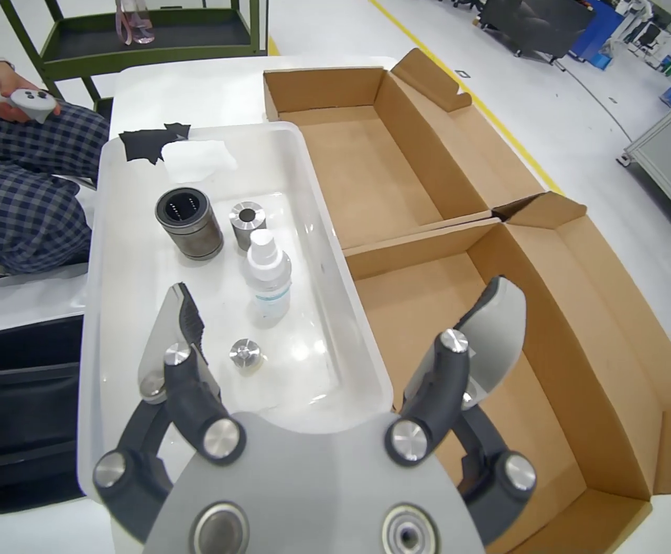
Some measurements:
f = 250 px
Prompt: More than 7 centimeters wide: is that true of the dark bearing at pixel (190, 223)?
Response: no

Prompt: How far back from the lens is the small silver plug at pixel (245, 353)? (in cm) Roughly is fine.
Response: 22

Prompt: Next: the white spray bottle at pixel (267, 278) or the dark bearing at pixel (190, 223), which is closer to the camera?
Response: white spray bottle

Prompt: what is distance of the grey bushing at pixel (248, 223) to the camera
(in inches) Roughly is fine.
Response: 11

